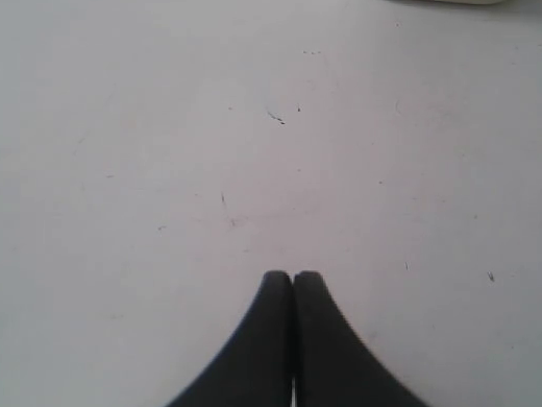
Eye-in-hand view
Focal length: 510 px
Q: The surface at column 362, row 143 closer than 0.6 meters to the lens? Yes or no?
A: yes
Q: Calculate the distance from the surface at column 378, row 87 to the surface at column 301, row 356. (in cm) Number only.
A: 27.3
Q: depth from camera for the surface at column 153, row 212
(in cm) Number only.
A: 26.4
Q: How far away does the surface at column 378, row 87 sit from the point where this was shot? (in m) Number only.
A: 0.331
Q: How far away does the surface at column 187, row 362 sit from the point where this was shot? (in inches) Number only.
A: 8.6
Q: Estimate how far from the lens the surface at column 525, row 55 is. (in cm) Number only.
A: 36.0
